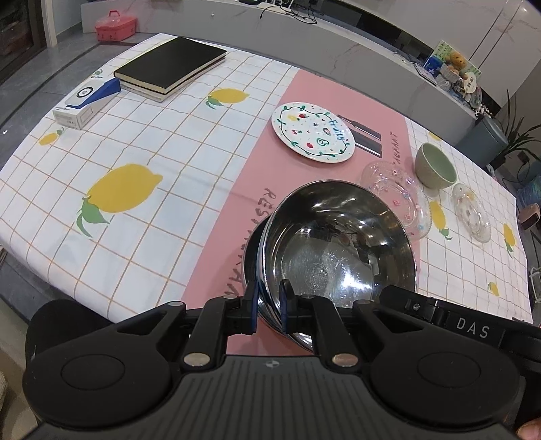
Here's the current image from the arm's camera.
Between the surface at [406, 65] and the surface at [73, 144], the one that comes first in depth is the surface at [73, 144].
Measured in 3D, the distance from the surface at [399, 392] to the surface at [73, 144] is 436 mm.
Of the surface at [271, 184] and the surface at [399, 392], the one farther from the camera is the surface at [271, 184].
From the lens, the surface at [80, 276] is about 212 mm away.
Checking the surface at [365, 70] against the surface at [257, 119], the one with less depth is the surface at [257, 119].
Taking depth into account, the surface at [257, 119] and the surface at [271, 184] are 131 mm apart.
